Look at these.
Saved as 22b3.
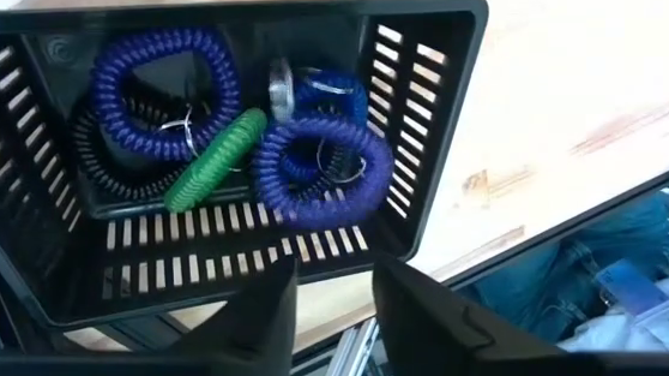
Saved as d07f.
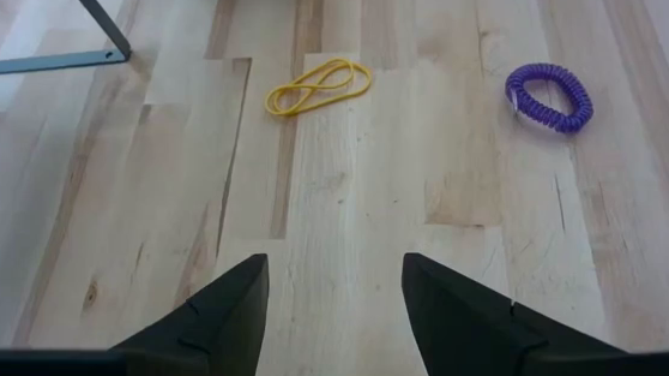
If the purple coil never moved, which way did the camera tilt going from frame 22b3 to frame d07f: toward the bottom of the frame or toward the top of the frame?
toward the bottom of the frame
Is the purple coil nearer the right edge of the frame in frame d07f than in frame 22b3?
yes
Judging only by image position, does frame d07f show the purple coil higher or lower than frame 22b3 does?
higher
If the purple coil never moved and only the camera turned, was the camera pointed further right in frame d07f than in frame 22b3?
no
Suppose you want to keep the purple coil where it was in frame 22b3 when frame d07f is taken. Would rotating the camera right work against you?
no
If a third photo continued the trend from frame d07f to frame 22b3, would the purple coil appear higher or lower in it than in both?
lower
